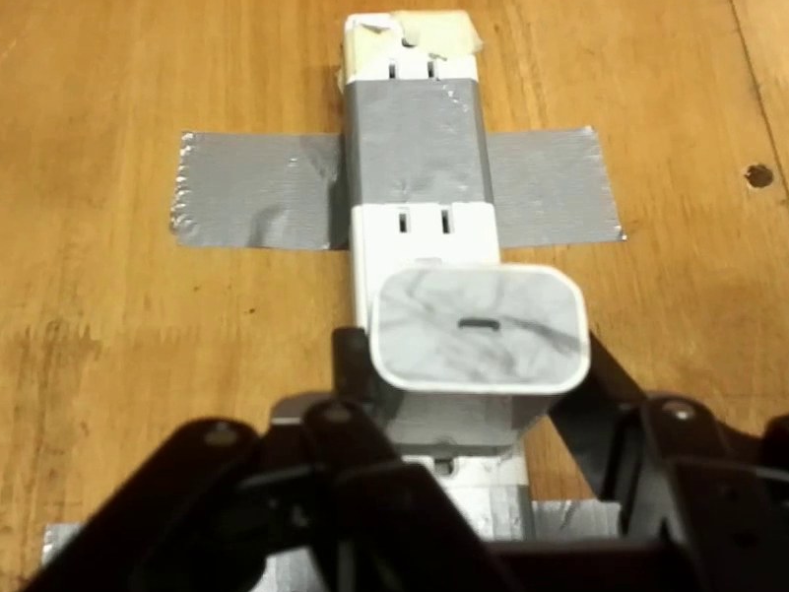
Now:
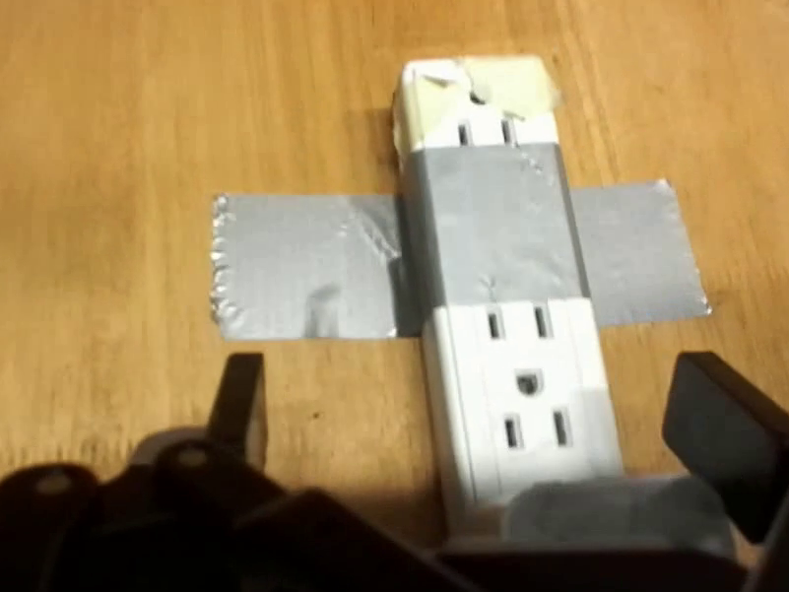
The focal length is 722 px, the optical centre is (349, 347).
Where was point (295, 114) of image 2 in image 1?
[261, 69]
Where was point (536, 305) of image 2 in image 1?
[443, 208]
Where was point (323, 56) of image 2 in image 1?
[290, 24]
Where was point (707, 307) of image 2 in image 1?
[622, 234]
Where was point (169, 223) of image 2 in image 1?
[143, 152]
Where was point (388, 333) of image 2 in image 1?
[322, 246]
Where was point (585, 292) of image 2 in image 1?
[489, 198]
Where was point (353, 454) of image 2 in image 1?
[282, 344]
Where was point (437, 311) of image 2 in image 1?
[354, 210]
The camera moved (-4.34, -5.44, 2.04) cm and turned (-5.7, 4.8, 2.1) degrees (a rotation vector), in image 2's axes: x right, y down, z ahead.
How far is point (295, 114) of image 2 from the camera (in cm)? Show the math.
Same point in image 1: (261, 69)
Lens distortion: small
Corrected for the turn = (261, 69) rotated by (5.7, -4.8, -2.1) degrees = (181, -17)
Shift in y = -17 - 114 = -131 px
Pixels from centre = -17 - 347 = -364 px
Depth = (focal length * move down - pixels from centre * move ahead) / shift = (722 * (-5.44) - (-364) * 2.04) / (-131) = (-3927.68 - (-742.56)) / (-131) = -3185.12 / (-131) = 24.3 cm
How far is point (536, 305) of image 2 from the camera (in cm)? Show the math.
Same point in image 1: (443, 208)
Lens distortion: small
Corrected for the turn = (443, 208) rotated by (5.7, -4.8, -2.1) degrees = (377, 131)
Shift in y = 131 - 305 = -174 px
Pixels from centre = 131 - 347 = -216 px
Depth = (focal length * move down - pixels from centre * move ahead) / shift = (722 * (-5.44) - (-216) * 2.04) / (-174) = (-3927.68 - (-440.64)) / (-174) = -3487.04 / (-174) = 20.0 cm
